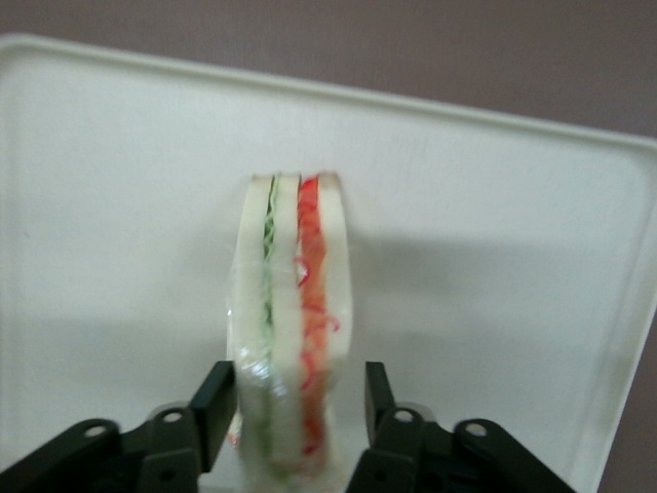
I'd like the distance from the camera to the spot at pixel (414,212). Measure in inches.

8.5 in

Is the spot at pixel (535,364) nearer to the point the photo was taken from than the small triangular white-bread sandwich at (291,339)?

no

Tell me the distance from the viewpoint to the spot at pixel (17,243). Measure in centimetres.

21.4 cm

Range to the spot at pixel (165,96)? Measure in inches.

7.9 in

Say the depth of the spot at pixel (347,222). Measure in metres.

0.216 m

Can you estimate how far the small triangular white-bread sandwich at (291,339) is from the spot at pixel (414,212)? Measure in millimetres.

109 mm

